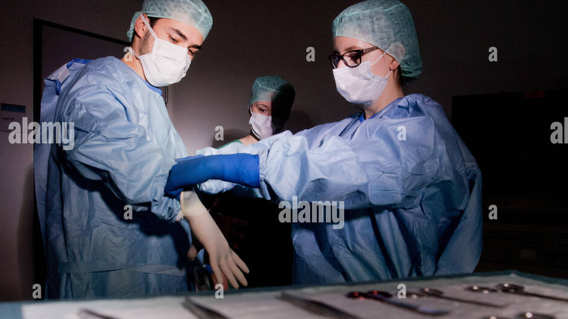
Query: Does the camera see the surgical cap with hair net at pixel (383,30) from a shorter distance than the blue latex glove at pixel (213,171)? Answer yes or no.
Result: No
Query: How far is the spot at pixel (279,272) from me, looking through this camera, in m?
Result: The depth is 2.30 m.
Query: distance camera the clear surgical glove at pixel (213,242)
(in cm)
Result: 172 cm or so.
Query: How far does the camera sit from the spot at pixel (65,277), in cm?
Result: I'd estimate 186 cm.
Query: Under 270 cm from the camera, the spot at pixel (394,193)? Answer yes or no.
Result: Yes
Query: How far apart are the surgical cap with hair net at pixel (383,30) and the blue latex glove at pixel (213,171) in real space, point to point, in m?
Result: Estimated: 0.73 m.
